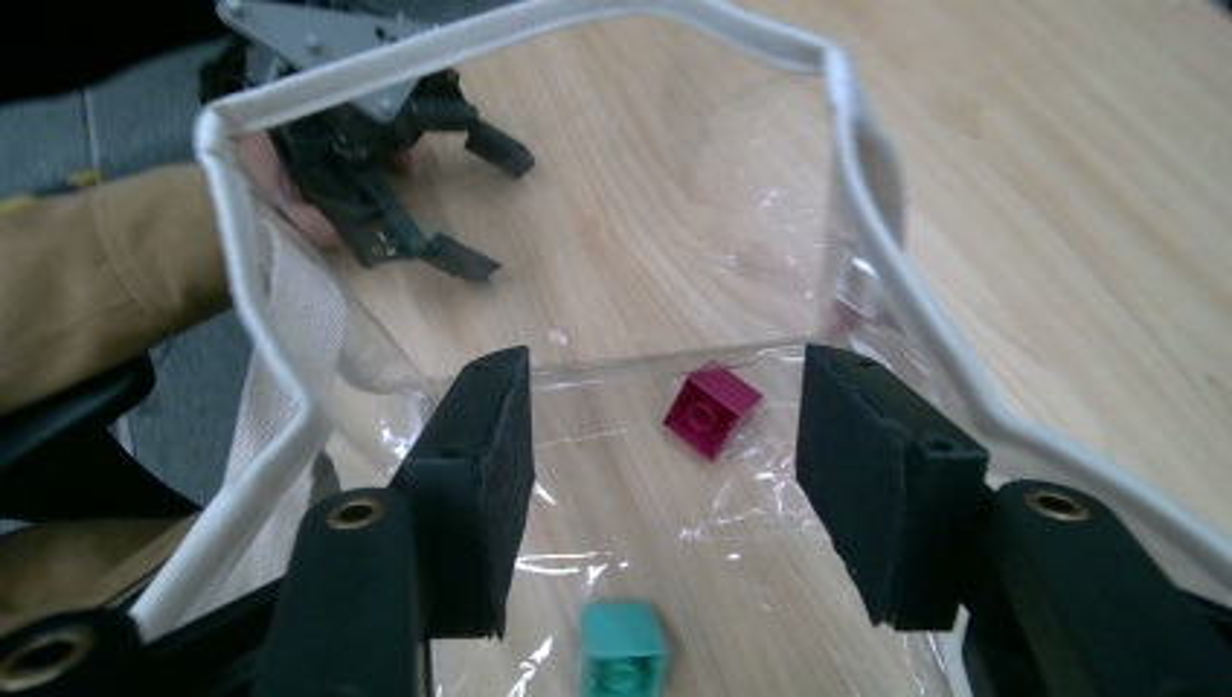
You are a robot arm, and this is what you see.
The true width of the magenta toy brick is 3.1 centimeters.
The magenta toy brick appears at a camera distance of 30.5 centimeters.
